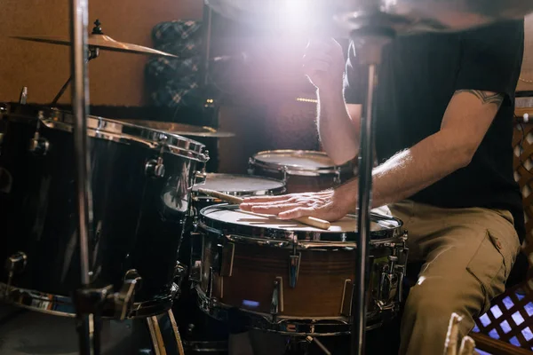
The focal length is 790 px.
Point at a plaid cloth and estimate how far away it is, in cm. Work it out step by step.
Location: (178, 69)
Endpoints: (172, 106), (179, 20)
Size in the image = √((179 − 172)² + (106 − 20)²) = 86 px
Physical size ≈ 30.2 cm
Distance from the camera = focal length × physical size / size in the image = 790 × 30.2 / 86 = 277.4 cm
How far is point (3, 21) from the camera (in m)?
2.285
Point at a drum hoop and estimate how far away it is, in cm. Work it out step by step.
Location: (296, 235)
Endpoints: (198, 224), (401, 239)
Size in the image = √((401 − 198)² + (239 − 224)²) = 204 px
Physical size ≈ 36.4 cm
Distance from the camera = focal length × physical size / size in the image = 790 × 36.4 / 204 = 141.0 cm
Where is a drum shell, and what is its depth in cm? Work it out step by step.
Location: (274, 265)
Endpoints: (202, 271), (378, 285)
Size in the image = √((378 − 202)² + (285 − 271)²) = 177 px
Physical size ≈ 31.7 cm
Distance from the camera = focal length × physical size / size in the image = 790 × 31.7 / 177 = 141.5 cm
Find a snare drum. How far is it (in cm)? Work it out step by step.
Location: (294, 271)
Endpoints: (194, 262), (401, 280)
Size in the image = √((401 − 194)² + (280 − 262)²) = 208 px
Physical size ≈ 37.2 cm
Distance from the camera = focal length × physical size / size in the image = 790 × 37.2 / 208 = 141.3 cm
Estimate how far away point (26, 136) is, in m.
1.314
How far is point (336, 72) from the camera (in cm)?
175.6
